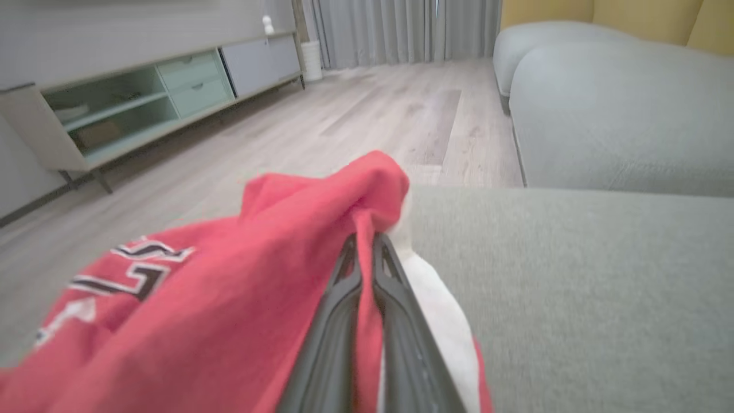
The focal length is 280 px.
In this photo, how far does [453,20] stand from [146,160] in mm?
3096

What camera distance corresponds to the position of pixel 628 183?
0.39m

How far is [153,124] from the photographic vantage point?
158.3cm

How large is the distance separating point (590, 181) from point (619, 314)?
0.36m

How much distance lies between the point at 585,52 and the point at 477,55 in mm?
2559

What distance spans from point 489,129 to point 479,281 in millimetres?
1400

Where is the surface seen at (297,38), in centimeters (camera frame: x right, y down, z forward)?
(-62.5, -161.8, 248.0)

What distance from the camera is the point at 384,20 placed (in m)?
3.08

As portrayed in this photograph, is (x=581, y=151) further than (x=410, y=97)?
No

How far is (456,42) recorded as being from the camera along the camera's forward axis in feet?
9.82

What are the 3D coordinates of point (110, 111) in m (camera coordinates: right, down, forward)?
(-1.225, -0.513, 1.284)

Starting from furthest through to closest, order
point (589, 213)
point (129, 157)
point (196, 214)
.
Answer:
point (129, 157) > point (196, 214) > point (589, 213)

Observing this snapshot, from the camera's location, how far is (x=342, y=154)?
1.36 metres

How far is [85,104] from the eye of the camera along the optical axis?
1.33m

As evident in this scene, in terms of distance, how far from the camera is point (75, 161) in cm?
119.0

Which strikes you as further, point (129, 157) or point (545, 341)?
point (129, 157)

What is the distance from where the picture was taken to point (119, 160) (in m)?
1.67

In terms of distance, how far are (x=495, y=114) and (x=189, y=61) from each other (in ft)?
5.83

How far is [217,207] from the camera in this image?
1.10m

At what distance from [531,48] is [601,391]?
150.6 cm

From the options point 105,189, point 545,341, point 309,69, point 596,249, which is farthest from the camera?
point 309,69

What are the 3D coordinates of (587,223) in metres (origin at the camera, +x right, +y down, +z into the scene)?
(0.182, 0.004, 0.227)
